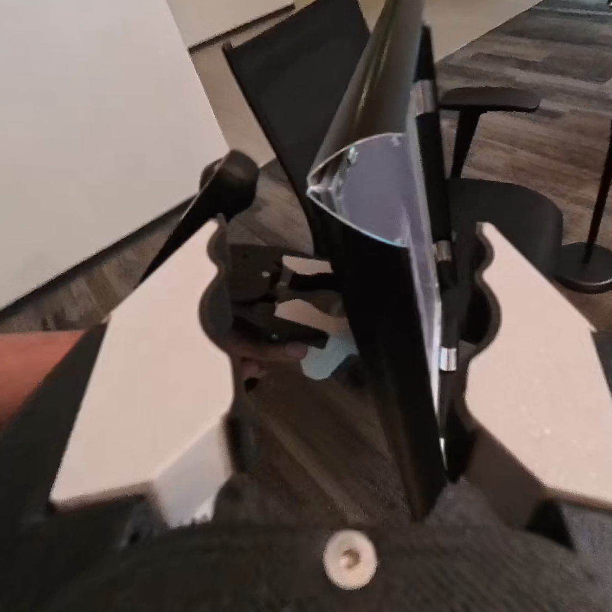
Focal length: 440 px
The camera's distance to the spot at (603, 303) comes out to 140 cm.
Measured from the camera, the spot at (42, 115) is 187 cm away.
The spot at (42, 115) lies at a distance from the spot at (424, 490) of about 221 cm.
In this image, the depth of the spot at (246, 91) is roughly 79 cm.
